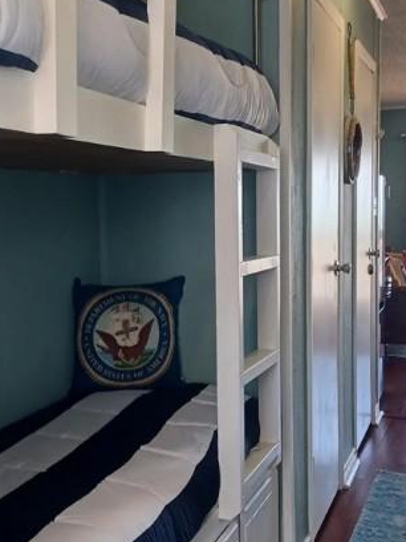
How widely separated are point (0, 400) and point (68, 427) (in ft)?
0.80

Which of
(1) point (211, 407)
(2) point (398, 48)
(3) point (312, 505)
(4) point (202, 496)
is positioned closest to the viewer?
(4) point (202, 496)

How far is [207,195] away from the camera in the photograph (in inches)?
96.0

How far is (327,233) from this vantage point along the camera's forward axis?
9.40ft

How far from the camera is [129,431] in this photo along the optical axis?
6.41 ft

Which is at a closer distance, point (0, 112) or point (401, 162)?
point (0, 112)

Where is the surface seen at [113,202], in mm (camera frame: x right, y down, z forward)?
(-319, -242, 2590)

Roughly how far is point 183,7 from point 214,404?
1.26 metres

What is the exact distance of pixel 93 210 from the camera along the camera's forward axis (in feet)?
8.49

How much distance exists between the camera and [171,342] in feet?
7.92

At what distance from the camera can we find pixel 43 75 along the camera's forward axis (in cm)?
107

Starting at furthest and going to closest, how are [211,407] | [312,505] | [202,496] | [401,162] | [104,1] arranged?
[401,162], [312,505], [211,407], [202,496], [104,1]

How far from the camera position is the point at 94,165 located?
207 cm

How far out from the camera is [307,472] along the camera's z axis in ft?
8.47

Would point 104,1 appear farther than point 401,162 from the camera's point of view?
No

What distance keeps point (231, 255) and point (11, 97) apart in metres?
0.83

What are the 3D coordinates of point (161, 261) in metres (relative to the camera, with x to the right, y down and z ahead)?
(-0.15, -0.03, 2.52)

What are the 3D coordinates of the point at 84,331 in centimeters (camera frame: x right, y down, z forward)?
(-40, 20, 241)

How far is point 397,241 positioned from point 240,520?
257 inches

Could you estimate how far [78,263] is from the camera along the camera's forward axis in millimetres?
2496

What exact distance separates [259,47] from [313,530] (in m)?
1.69

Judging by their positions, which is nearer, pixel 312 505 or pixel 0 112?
pixel 0 112

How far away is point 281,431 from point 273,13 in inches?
50.6
